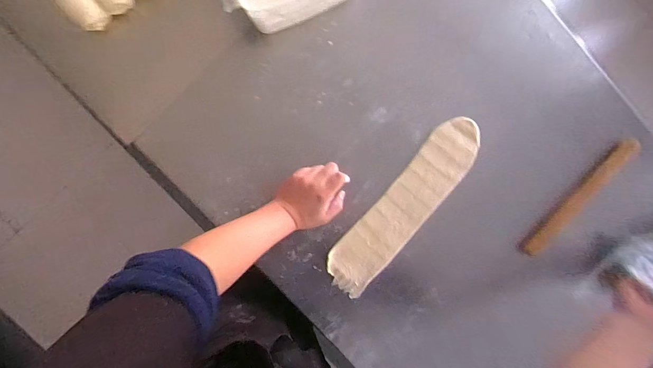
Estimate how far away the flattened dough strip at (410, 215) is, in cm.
63.1
